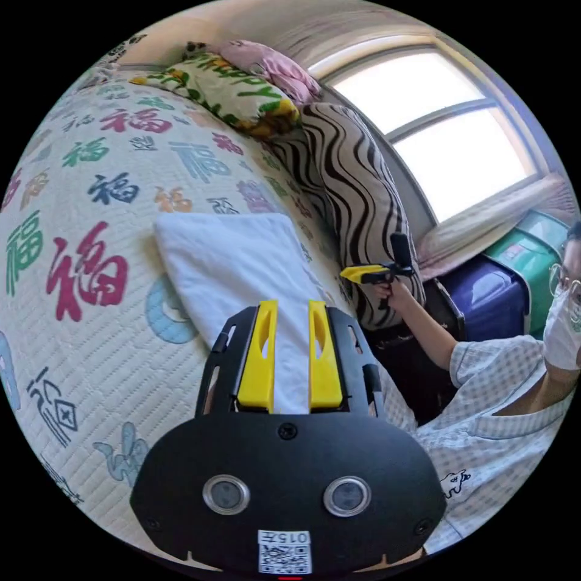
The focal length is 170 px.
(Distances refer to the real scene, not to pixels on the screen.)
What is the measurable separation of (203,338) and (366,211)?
634 millimetres

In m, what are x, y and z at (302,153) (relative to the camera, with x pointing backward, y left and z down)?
(-0.724, -0.061, -0.714)

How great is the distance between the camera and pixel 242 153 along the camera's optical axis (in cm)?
50.6

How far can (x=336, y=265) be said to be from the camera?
0.672 metres

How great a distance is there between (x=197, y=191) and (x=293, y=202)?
443 mm

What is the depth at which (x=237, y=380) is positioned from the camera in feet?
0.219

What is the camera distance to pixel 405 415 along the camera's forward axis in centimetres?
35.6

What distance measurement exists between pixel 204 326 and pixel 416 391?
74.9 centimetres

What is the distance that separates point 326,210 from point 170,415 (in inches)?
36.32

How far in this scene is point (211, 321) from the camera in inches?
8.19

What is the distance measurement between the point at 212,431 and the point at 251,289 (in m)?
0.233

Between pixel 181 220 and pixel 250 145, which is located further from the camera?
pixel 250 145

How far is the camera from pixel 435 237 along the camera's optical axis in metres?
0.790

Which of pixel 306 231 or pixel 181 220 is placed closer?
pixel 181 220

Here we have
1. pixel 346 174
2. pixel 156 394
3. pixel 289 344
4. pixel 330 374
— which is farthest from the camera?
pixel 346 174

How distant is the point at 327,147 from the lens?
0.544 metres

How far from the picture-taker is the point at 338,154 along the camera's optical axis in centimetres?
53.6

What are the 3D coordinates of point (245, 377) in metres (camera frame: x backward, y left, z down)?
(-0.068, 0.020, 0.038)

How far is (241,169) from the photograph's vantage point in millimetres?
446

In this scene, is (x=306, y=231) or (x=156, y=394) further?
(x=306, y=231)

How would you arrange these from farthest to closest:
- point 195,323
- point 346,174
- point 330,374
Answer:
point 346,174 > point 195,323 > point 330,374

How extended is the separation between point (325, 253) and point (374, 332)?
395mm

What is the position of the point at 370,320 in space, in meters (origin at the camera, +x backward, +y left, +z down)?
(-0.625, -0.317, 0.117)
